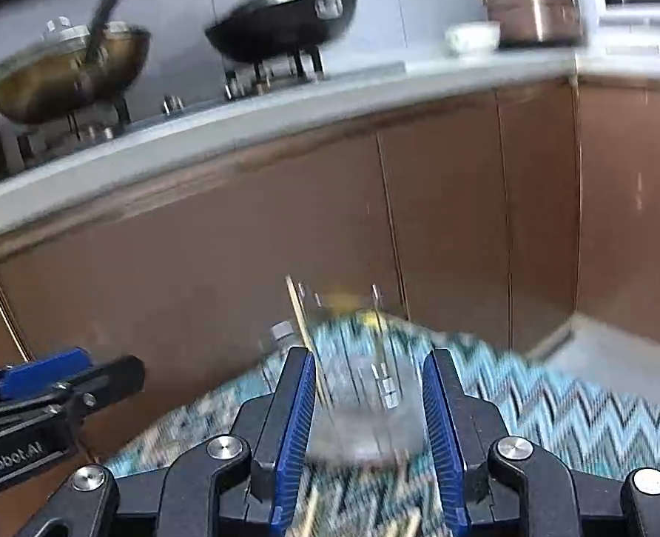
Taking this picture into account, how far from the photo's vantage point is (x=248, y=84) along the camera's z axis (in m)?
0.849

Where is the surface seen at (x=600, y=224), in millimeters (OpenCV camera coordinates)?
(666, -102, 984)

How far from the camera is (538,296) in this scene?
3.353ft

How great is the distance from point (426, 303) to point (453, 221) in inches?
6.10

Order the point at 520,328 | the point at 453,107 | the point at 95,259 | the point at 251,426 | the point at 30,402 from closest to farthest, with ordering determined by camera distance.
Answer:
1. the point at 251,426
2. the point at 30,402
3. the point at 95,259
4. the point at 453,107
5. the point at 520,328

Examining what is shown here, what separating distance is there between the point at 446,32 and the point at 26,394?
1524 millimetres

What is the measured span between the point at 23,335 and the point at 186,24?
2.727 ft

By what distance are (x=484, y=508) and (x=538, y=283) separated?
1048 mm

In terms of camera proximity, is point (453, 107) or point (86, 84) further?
point (453, 107)

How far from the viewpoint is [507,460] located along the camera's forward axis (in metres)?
0.074

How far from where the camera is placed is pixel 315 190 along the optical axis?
0.623m

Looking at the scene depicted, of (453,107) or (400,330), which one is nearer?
(400,330)

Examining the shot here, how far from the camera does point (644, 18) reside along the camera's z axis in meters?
1.022

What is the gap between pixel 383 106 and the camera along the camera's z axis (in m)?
0.636

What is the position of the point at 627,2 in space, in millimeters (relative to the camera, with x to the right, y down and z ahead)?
(942, -851, 1049)

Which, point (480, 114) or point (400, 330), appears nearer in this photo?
point (400, 330)

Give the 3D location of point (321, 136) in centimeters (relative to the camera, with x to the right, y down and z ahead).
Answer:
(-1.3, -17.8, 60.3)

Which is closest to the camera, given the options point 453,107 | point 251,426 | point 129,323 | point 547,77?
point 251,426

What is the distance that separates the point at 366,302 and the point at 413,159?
0.786 ft

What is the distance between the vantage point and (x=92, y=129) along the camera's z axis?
0.690m

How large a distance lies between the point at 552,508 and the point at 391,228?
2.186 feet

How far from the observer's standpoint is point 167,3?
91.2 cm

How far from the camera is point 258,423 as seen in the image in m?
0.094
